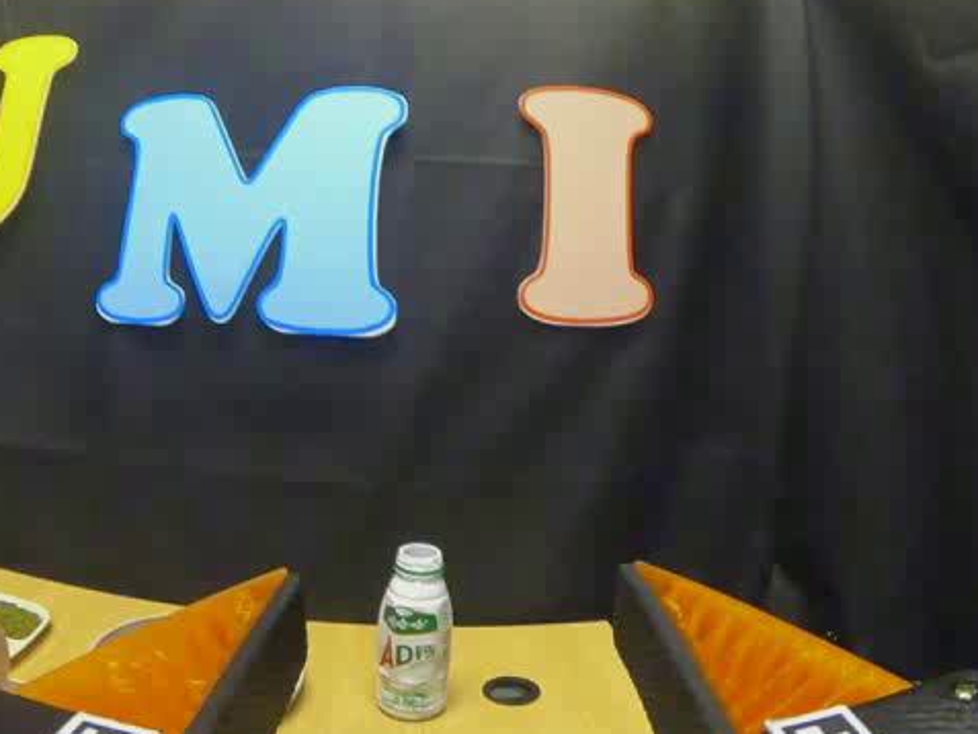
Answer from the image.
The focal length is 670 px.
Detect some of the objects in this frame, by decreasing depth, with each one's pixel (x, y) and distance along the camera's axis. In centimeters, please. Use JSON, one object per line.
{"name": "blue letter M", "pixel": [314, 187], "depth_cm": 67.5}
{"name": "white green bottle", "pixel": [415, 620], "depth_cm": 44.3}

